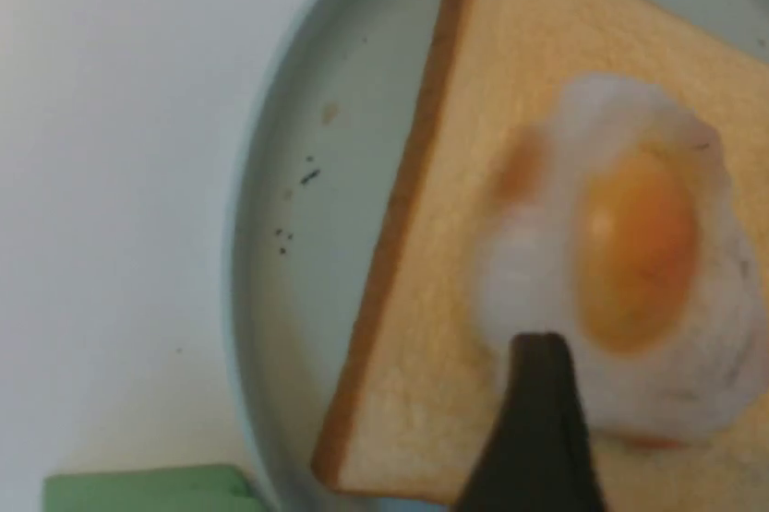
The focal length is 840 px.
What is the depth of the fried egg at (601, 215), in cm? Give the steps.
Real size ≈ 7.5 cm
Edge pixels: (576, 80), (645, 442)
Size in pixels = √((645 - 576)² + (442 - 80)²) = 369 px
Distance = focal length · real size / size in pixels = 840 · 7.5 / 369 = 17.1 cm
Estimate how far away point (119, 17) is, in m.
0.17
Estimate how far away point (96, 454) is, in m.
0.17
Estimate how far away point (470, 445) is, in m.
0.16
